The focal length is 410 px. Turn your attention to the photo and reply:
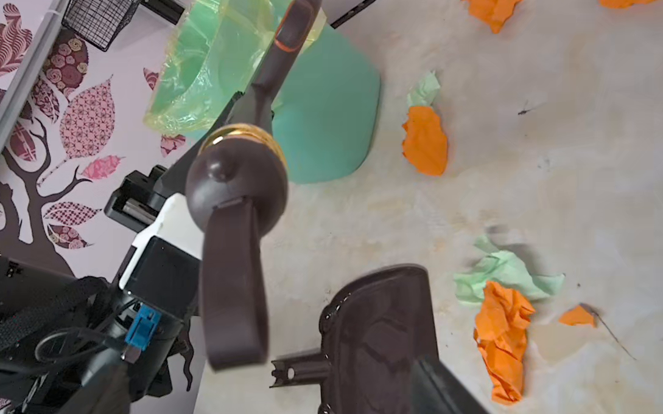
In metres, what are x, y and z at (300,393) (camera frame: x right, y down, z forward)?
(-0.044, 0.208, 0.534)

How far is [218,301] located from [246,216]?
2.1 cm

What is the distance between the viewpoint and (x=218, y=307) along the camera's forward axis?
3.32 inches

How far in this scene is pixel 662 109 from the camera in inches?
13.58

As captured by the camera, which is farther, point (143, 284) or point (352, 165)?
point (352, 165)

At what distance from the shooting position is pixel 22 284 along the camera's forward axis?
0.226 meters

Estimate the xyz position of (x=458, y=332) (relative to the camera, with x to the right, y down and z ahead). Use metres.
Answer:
(0.109, 0.101, 0.410)

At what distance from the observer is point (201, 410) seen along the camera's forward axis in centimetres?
69.0

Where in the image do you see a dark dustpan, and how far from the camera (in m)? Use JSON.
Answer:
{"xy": [377, 357], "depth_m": 0.460}

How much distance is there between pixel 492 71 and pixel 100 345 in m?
0.445

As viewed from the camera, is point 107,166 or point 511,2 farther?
point 107,166

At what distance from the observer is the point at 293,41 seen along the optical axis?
22.2 cm

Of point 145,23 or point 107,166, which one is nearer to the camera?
point 107,166

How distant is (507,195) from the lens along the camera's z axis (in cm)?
41.3

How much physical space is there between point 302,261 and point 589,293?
0.352 m

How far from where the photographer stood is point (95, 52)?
698 mm

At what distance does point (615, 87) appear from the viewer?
0.372 meters

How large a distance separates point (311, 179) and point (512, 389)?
353 millimetres
